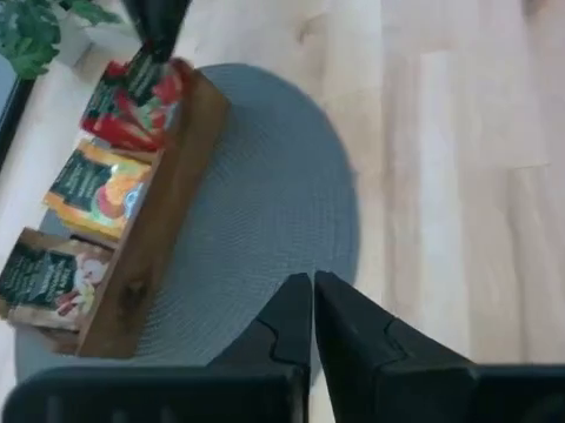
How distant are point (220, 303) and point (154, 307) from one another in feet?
0.21

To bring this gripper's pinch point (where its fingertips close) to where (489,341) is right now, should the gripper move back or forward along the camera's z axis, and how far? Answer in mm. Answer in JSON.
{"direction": "forward", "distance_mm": 95}

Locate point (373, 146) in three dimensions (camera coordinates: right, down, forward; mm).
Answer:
(66, -47, 279)

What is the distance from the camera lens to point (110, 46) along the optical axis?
51.9cm

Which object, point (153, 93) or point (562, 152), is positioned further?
point (153, 93)

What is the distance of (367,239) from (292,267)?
0.186 ft

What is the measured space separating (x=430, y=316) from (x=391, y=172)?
0.10 metres

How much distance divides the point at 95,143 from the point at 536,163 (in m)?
0.34

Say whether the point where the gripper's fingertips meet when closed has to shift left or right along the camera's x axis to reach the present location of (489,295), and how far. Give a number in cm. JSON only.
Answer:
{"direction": "right", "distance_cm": 10.7}

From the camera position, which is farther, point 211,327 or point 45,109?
point 45,109

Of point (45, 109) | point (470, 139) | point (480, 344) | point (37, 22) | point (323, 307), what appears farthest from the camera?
point (45, 109)

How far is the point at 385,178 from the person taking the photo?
0.27 m

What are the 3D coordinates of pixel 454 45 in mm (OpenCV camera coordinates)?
(125, -121, 279)

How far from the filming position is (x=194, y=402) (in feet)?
0.12

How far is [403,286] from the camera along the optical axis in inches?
9.25

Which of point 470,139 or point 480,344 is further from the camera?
point 470,139

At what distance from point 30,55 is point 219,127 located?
0.29 m

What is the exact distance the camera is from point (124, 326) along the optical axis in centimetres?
29.0

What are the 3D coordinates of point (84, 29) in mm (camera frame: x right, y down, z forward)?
(-278, -255, 525)

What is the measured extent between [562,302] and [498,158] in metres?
0.09

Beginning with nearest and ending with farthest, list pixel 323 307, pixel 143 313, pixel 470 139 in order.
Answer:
pixel 323 307, pixel 470 139, pixel 143 313

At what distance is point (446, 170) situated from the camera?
0.815 ft

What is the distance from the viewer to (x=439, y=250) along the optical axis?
0.23m

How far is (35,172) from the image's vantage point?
48.4 cm

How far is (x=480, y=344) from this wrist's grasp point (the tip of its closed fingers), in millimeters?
148

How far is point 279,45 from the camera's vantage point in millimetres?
364

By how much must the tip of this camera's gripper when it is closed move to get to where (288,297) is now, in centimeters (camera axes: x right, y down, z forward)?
(-0.6, -0.1, -2.4)
